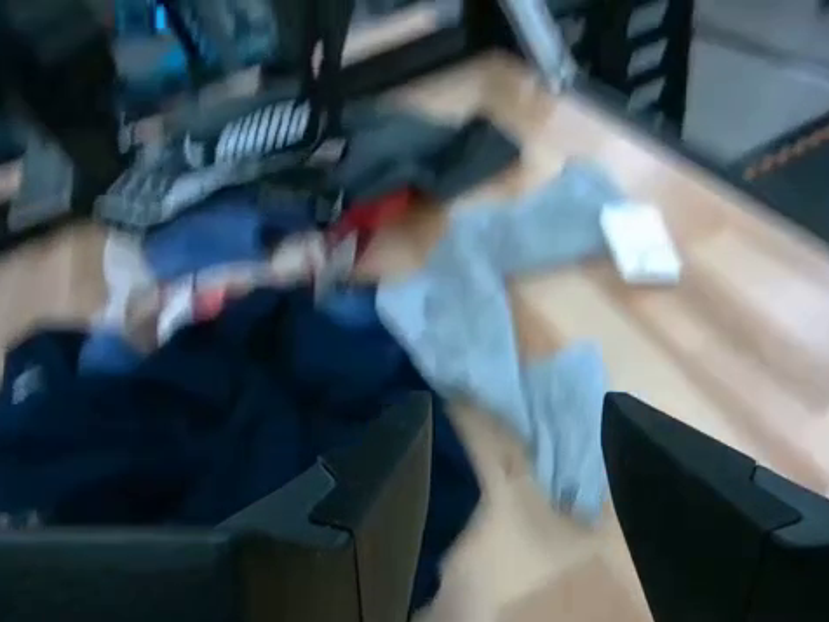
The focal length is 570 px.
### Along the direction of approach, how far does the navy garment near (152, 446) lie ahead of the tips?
roughly 9 cm

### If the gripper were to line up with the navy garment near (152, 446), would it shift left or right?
left

